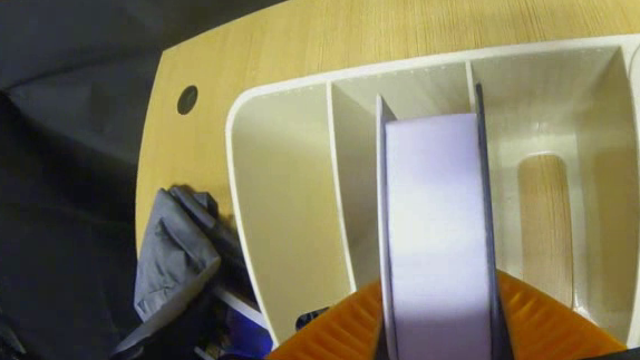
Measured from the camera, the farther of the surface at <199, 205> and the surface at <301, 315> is the surface at <199, 205>.
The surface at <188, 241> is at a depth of 48.4cm.
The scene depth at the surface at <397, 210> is 12.4cm.
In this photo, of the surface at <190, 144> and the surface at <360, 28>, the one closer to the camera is the surface at <360, 28>.
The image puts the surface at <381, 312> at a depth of 11.9cm.
